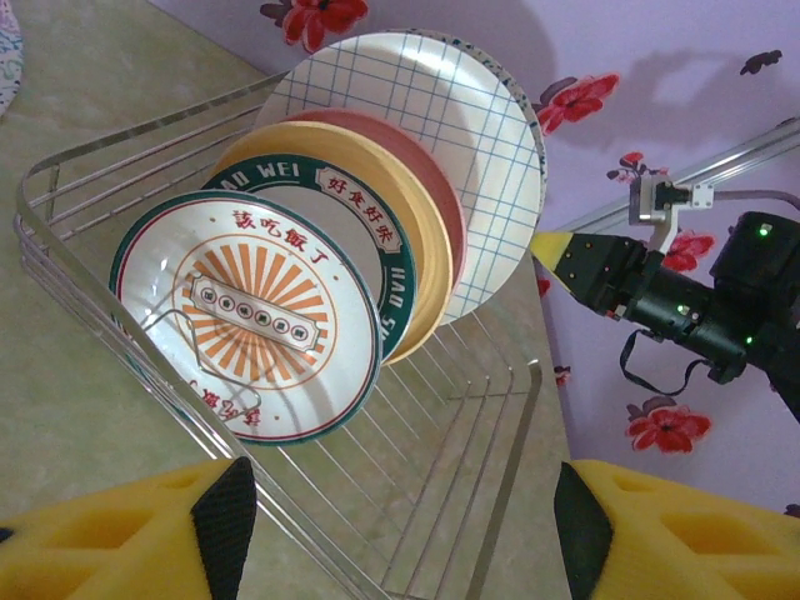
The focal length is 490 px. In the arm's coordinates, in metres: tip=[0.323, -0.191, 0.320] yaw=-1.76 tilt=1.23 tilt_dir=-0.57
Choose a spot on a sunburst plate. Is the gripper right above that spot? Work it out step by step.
Sunburst plate: pixel (244, 319)
Spot straight below the gripper: (22, 541)
Offset right in the image ≈ 0.057 m
Offset up in the image ≈ 0.131 m
Image right, in the arm's axes = (cos(yaw), sin(yaw)) = (cos(-1.76), sin(-1.76)) = (-0.188, -0.982)
Image up, in the arm's axes = (-sin(yaw), cos(yaw)) = (0.982, -0.188)
Move = offset right * image right + offset up * image up = 0.057 * (-0.188, -0.982) + 0.131 * (0.982, -0.188) = (0.118, -0.081) m
Goal = tip + move = (0.323, -0.191) + (0.118, -0.081) = (0.441, -0.272) m
Length of the move = sqrt(0.118^2 + (-0.081)^2) = 0.143 m
Lined up (within 0.02 m)? 0.143 >= 0.02, so no
